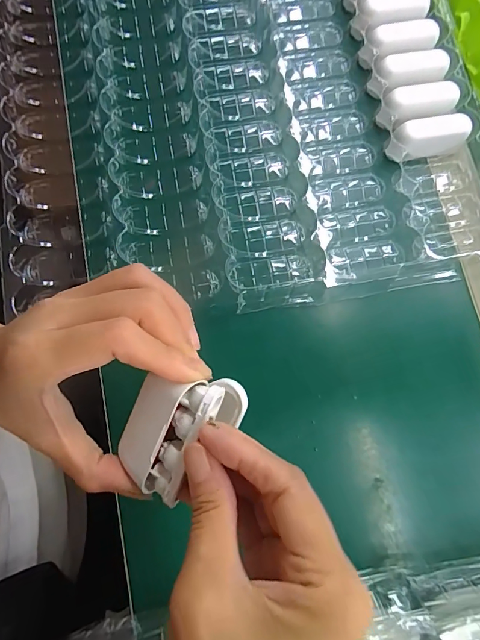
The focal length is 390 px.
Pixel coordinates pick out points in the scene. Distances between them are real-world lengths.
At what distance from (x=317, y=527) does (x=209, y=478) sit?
47 mm

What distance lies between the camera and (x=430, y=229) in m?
0.32

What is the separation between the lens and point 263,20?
349 millimetres

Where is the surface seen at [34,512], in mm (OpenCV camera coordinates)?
(-176, 163, 323)

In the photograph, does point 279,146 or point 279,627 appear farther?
point 279,146

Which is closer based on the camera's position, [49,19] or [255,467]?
[255,467]

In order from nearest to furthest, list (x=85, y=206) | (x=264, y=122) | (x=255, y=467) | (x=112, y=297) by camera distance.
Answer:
(x=255, y=467), (x=112, y=297), (x=85, y=206), (x=264, y=122)

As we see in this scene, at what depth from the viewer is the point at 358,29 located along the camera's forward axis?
0.33 m

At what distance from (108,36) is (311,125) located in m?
0.20

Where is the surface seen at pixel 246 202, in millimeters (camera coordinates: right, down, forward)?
(4, -98, 318)

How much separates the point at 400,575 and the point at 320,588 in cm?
16.9

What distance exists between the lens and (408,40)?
0.33m

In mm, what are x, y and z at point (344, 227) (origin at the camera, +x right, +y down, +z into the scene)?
(85, -76, 319)

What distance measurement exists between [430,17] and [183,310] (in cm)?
35.2

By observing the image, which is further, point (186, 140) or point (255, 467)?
point (186, 140)

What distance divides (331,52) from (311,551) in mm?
391

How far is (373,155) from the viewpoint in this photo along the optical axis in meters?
0.33

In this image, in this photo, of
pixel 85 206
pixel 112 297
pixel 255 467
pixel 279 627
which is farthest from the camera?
pixel 85 206

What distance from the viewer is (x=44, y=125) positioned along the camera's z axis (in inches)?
12.17

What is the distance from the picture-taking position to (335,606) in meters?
0.13

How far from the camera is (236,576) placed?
5.58 inches

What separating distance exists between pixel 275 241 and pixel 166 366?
174 millimetres

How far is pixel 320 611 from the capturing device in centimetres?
13.1
